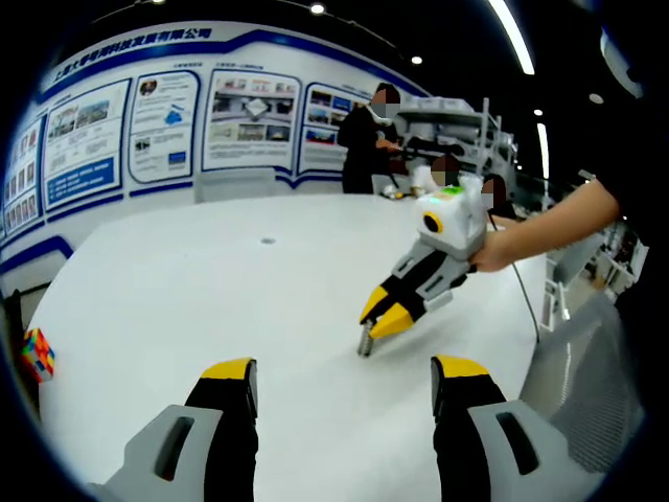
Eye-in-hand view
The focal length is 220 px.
Please tell me the depth of pixel (253,170) as seen from the camera.
a. 135 inches
b. 73 inches
c. 39 inches
c. 39 inches
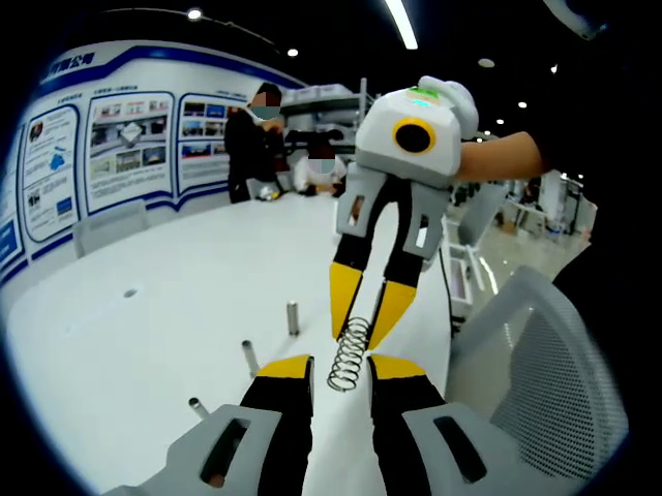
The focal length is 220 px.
Please tell me the depth of pixel (260,231) as seen from the camera.
a. 29 inches
b. 7 inches
c. 57 inches
d. 15 inches
a. 29 inches
